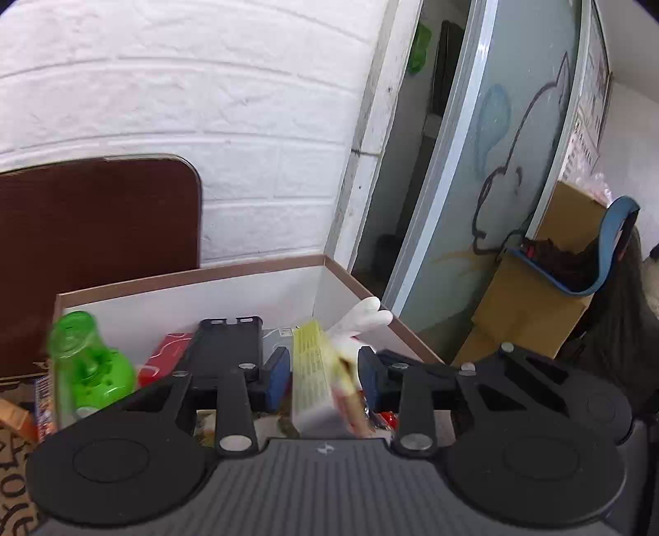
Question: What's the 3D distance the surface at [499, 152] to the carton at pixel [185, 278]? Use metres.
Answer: 0.670 meters

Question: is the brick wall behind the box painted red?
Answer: no, the brick wall is painted white.

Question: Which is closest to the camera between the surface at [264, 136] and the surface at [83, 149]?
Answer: the surface at [83, 149]

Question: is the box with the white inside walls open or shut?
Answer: it's open at the top, with assorted items inside.

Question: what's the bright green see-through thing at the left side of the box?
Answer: a green plastic bottle

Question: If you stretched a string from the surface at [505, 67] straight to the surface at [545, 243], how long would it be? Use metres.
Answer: 0.563 meters

